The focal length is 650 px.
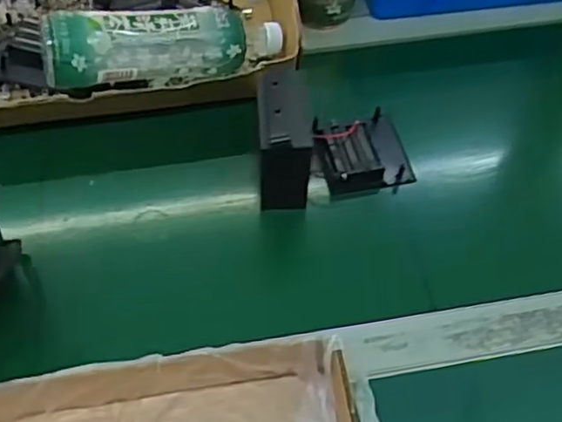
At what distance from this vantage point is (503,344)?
48.2 cm

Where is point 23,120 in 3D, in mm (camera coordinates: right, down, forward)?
(-227, -80, 565)

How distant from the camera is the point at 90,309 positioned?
0.59 metres

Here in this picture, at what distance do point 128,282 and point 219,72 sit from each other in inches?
8.31

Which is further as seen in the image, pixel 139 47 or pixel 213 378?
pixel 139 47

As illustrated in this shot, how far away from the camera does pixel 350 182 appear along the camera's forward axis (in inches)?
22.14

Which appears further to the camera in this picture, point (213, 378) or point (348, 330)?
point (348, 330)

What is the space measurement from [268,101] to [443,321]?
218 millimetres

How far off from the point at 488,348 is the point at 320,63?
0.37m

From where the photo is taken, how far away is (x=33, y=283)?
53.4 cm

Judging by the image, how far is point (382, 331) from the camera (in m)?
0.49

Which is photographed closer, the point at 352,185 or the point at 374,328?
the point at 374,328

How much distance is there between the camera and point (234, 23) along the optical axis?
0.59 m

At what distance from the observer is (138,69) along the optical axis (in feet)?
1.88

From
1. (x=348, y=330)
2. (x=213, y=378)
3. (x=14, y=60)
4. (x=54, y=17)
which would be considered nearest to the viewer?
(x=213, y=378)

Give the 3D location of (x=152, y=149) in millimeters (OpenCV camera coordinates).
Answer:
(-154, -73, 770)

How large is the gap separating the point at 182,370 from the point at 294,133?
199mm

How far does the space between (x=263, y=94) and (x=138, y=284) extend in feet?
0.69

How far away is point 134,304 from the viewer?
0.60 m

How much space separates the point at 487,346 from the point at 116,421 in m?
0.27

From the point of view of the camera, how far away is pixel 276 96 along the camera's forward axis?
518 mm

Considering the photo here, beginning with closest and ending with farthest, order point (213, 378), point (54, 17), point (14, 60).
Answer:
point (213, 378)
point (54, 17)
point (14, 60)

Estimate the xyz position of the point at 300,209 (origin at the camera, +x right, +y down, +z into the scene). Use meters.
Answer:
(0.016, -0.001, 0.560)
